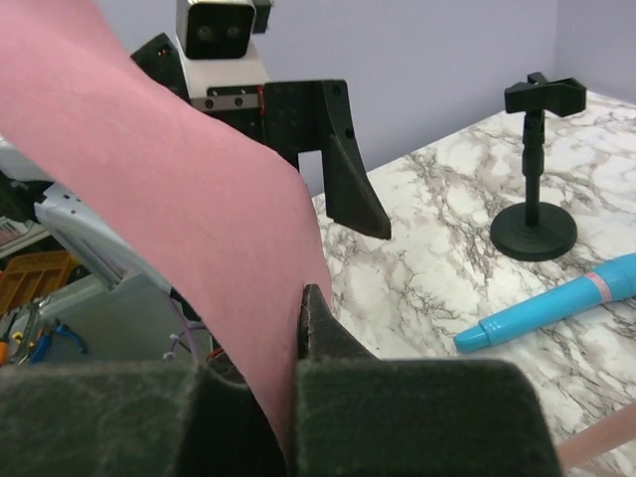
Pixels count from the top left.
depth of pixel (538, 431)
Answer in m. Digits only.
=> 0.03
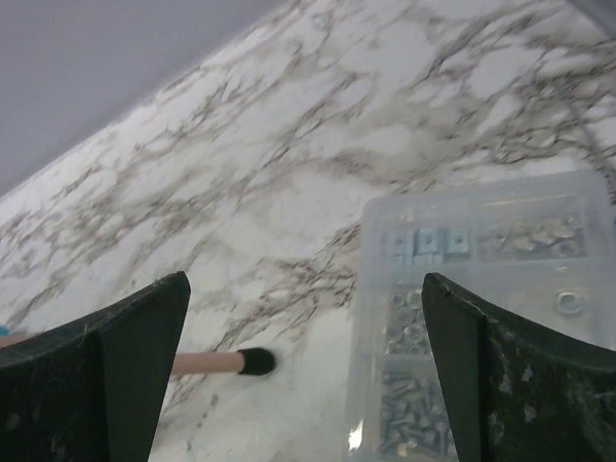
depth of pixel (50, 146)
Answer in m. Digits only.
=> 0.62
